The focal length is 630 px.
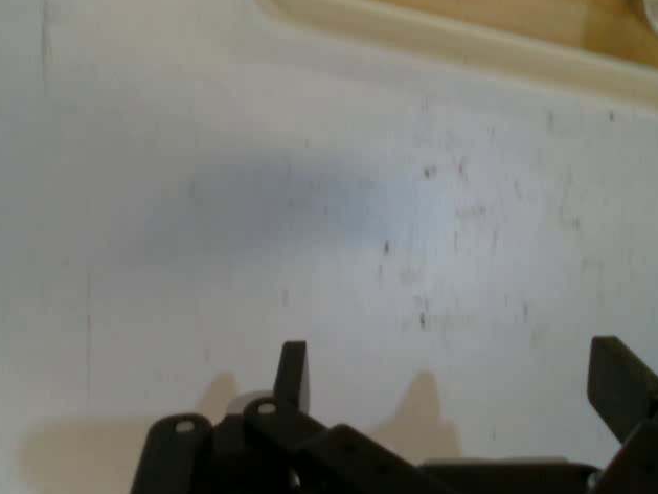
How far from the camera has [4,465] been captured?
27.4cm

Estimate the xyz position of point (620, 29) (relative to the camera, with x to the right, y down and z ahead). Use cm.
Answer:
(14.6, -10.9, 31.9)

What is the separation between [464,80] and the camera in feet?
1.011

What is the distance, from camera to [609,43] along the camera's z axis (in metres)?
0.318

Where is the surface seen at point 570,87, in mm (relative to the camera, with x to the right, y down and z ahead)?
(118, -78, 311)

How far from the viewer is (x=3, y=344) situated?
0.278 meters

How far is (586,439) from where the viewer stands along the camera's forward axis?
0.296 metres

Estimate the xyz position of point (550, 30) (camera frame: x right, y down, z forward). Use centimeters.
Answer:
(11.0, -10.7, 31.6)

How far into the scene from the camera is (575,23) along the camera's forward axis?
12.50 inches

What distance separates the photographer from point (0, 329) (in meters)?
0.279

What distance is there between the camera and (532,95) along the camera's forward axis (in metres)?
0.310

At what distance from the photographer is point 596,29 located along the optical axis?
0.318 meters
